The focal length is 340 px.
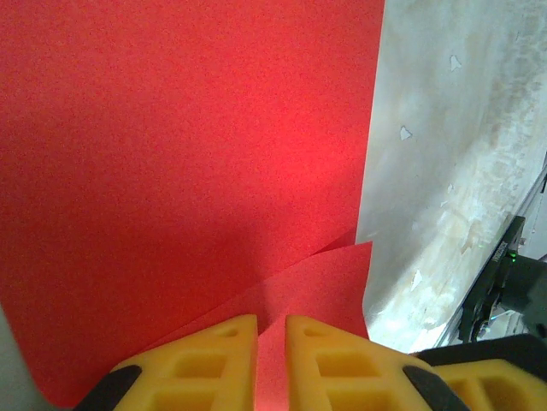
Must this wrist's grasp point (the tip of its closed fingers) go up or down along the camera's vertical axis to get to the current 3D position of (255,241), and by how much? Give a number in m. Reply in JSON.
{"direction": "up", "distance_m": 0.026}

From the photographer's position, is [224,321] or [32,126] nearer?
[32,126]

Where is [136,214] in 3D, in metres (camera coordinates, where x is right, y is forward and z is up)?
(-0.025, 0.063, -0.001)

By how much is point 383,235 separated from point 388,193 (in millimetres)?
19

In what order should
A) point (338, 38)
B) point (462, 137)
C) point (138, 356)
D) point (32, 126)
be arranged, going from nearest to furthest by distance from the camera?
point (32, 126), point (138, 356), point (338, 38), point (462, 137)

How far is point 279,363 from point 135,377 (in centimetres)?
5.6

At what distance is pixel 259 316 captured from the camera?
0.094 m

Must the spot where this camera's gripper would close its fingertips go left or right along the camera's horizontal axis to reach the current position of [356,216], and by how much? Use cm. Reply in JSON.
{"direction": "right", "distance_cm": 3.1}

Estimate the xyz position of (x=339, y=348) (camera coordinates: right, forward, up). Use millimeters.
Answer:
(15, 72, -30)

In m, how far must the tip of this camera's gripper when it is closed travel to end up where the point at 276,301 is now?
0.008

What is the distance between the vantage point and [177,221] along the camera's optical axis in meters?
0.069

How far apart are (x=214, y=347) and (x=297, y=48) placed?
0.072m

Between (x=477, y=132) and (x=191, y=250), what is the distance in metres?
0.210

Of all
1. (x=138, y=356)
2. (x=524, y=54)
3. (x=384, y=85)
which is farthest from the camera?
(x=524, y=54)

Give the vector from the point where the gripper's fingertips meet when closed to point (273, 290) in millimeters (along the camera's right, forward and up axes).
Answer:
(1, 3, 11)

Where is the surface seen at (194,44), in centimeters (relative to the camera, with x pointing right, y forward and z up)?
(-1.4, 6.3, 3.1)

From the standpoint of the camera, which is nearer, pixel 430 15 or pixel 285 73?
pixel 285 73

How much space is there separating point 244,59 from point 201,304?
0.183 ft

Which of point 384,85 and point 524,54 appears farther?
point 524,54

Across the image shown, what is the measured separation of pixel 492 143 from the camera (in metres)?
0.245

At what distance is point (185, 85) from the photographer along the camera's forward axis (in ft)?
0.207

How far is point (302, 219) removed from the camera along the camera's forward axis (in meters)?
0.099

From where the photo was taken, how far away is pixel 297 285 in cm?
10.3

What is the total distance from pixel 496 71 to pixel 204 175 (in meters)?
0.220

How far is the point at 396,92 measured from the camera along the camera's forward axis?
122 millimetres

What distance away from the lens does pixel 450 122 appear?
17.1 centimetres

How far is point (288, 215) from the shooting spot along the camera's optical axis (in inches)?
3.70
